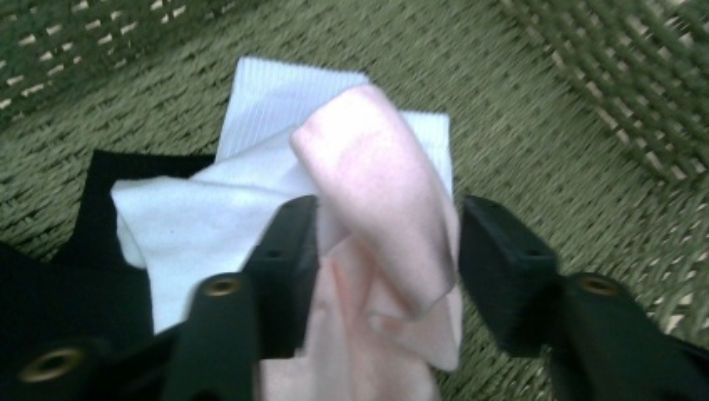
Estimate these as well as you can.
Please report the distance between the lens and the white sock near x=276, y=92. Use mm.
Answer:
The camera is separated from the white sock near x=276, y=92 by 185 mm.
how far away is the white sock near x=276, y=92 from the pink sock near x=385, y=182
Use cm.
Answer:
Straight-line distance, the pink sock near x=385, y=182 to the white sock near x=276, y=92: 11.5 cm.
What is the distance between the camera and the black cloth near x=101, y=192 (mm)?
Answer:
From where the picture was taken, the black cloth near x=101, y=192 is about 155 mm away.
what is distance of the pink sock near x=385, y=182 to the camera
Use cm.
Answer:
In this image, the depth of the pink sock near x=385, y=182 is roughly 9.3 cm.
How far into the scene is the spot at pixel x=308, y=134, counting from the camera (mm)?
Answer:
In this image, the depth of the spot at pixel x=308, y=134 is roughly 109 mm.
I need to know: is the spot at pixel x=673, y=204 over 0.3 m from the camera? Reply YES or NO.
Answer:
NO
